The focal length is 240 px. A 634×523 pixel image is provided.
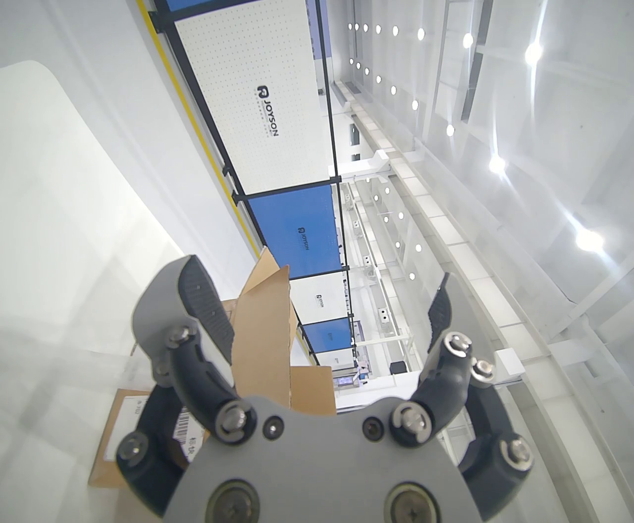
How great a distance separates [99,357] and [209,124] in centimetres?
222.0

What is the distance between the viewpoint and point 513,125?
4.012 m

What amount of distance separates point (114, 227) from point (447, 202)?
6.857 meters

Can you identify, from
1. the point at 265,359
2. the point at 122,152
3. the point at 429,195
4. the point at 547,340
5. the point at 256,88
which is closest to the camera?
the point at 265,359

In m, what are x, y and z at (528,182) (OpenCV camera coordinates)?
(3.618, -1.395, 3.988)

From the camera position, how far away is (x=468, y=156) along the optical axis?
5.219 m

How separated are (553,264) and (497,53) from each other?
3.957 metres

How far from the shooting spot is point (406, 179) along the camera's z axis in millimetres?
6865

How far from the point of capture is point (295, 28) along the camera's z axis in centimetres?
160.2

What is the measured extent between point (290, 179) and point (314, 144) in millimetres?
410

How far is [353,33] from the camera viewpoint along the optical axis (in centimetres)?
787.7

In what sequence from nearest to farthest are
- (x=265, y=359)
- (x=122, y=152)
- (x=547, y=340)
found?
(x=265, y=359) → (x=122, y=152) → (x=547, y=340)

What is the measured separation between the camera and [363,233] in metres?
7.472

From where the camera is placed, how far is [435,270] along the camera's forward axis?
21.119ft

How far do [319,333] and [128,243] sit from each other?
161.45 inches

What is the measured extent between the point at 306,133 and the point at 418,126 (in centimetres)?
590.9

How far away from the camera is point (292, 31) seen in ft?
5.285

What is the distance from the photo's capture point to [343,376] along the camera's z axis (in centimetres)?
589.9

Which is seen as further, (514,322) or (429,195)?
(429,195)

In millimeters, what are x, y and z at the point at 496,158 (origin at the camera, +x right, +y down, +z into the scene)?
(3413, -2048, 4534)

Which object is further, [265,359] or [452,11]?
[452,11]

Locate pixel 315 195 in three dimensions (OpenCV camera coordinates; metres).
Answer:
(-0.079, -0.708, 2.533)
